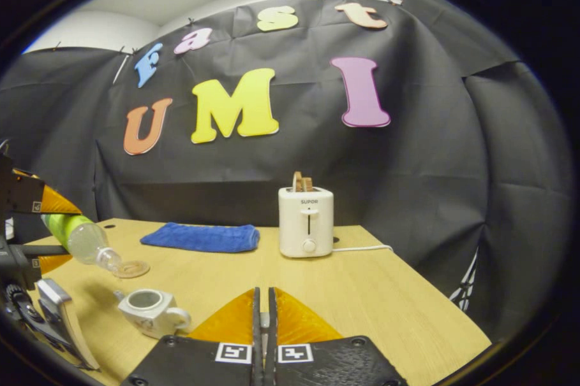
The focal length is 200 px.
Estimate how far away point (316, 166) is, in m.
0.625
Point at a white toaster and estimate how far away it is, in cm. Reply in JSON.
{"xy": [304, 206], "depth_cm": 42.7}
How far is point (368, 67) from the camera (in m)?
0.479
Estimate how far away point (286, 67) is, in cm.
60.3
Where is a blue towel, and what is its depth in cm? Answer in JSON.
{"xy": [202, 238], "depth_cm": 55.2}
